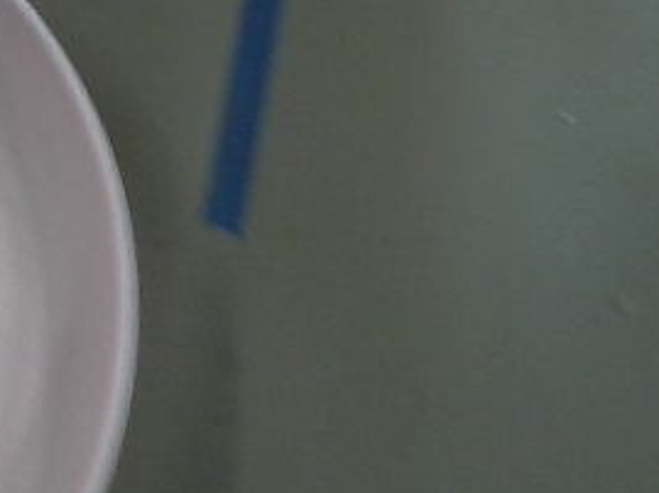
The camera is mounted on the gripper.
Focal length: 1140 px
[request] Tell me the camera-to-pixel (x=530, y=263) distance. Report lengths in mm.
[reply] 279 mm
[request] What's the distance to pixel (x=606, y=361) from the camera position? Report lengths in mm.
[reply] 280 mm
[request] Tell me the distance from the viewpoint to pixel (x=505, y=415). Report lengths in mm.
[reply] 275 mm
